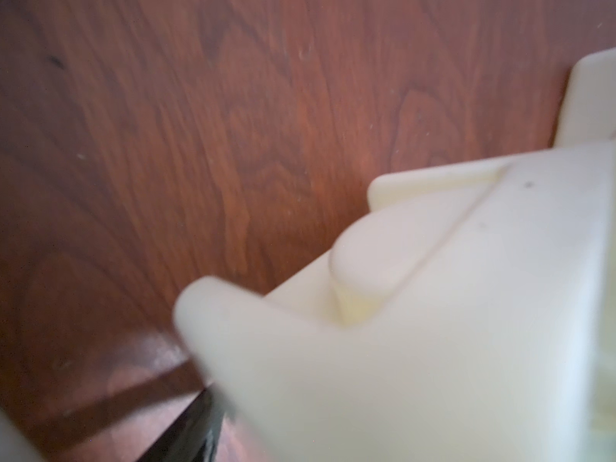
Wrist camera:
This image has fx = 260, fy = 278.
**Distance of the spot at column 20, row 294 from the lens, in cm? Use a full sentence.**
The depth of the spot at column 20, row 294 is 7.3cm.

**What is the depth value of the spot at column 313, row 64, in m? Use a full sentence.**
The camera is separated from the spot at column 313, row 64 by 0.091m.

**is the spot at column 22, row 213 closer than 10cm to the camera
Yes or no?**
yes

